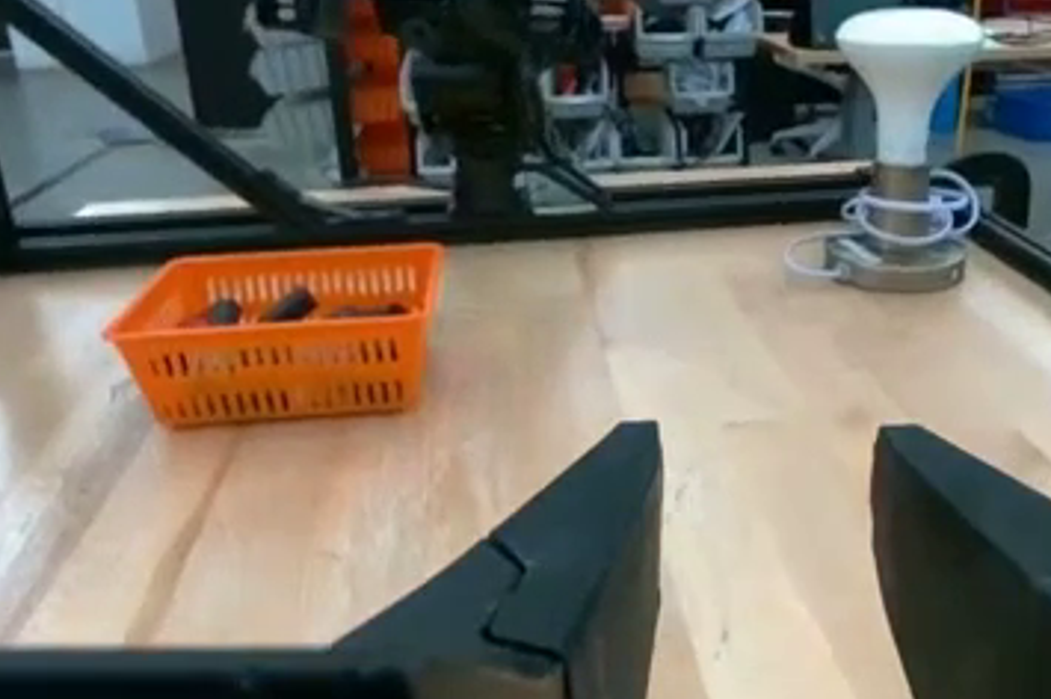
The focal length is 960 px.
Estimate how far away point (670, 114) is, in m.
2.351
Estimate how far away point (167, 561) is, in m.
0.375
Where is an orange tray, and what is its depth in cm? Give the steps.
Location: (318, 365)
Endpoints: (117, 346), (427, 325)
Size in the image = sqrt((427 - 117)^2 + (346 - 325)^2) = 311 px
Actual size: about 14.0 cm
Depth = focal length * actual size / size in the image = 960 * 14.0 / 311 = 43.2 cm
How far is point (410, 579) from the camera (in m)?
0.364
